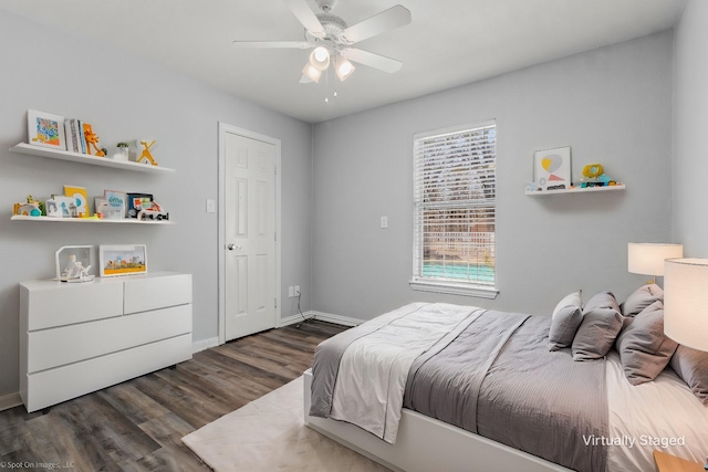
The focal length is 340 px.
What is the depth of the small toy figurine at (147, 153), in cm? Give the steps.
Edges: (153, 140), (153, 165)
True span ≈ 21.6 cm
Apparent span = 165 - 140 = 25 px
Distance from the camera = focal length · true span / apparent span = 340 · 21.6 / 25 = 293.8 cm
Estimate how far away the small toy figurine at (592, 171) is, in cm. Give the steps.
Edges: (582, 170), (604, 170)
True span ≈ 17.6 cm
Apparent span = 604 - 582 = 22 px
Distance from the camera = focal length · true span / apparent span = 340 · 17.6 / 22 = 272.0 cm
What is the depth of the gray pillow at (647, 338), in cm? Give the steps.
Edges: (633, 317), (655, 378)
True span ≈ 27.6 cm
Apparent span = √((655 - 633)² + (378 - 317)²) = 65 px
Distance from the camera = focal length · true span / apparent span = 340 · 27.6 / 65 = 144.4 cm
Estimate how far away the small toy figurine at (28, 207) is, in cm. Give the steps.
Edges: (13, 205), (43, 205)
True span ≈ 20.4 cm
Apparent span = 43 - 13 = 30 px
Distance from the camera = focal length · true span / apparent span = 340 · 20.4 / 30 = 231.2 cm
